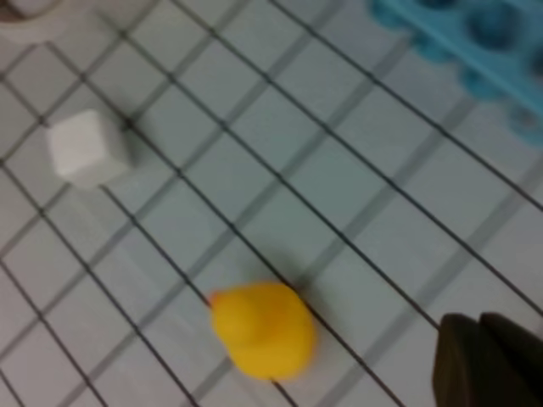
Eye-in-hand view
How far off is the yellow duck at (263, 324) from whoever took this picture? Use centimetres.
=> It's roughly 24.7 cm from the lens.
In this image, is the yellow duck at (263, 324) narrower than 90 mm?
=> Yes
